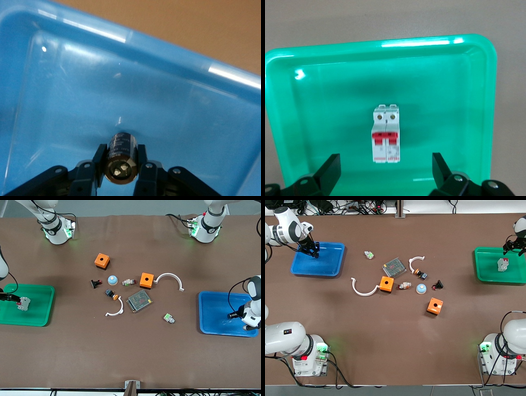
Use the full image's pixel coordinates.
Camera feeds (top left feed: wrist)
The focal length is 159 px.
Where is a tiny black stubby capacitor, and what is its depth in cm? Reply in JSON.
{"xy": [121, 157], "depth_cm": 12.9}
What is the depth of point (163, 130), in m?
0.183
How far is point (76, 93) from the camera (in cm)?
17.1
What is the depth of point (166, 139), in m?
0.185
